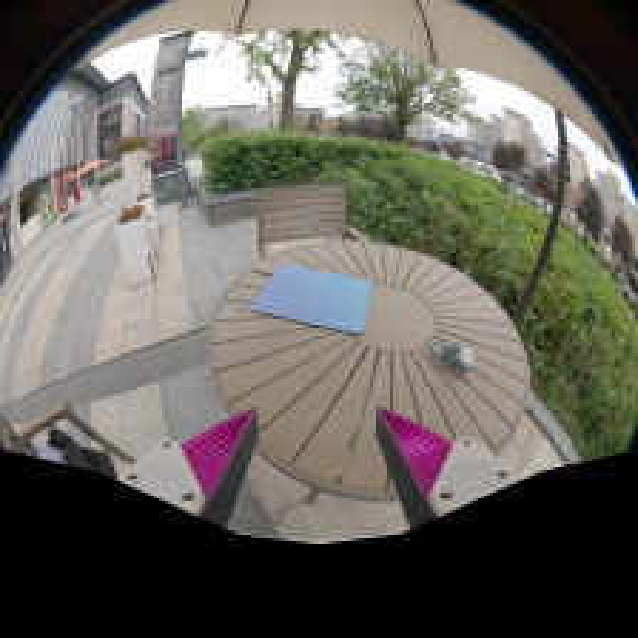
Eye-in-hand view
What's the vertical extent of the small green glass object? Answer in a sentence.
Its top is 31 mm up.
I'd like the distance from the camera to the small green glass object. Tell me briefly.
Estimated at 461 mm.
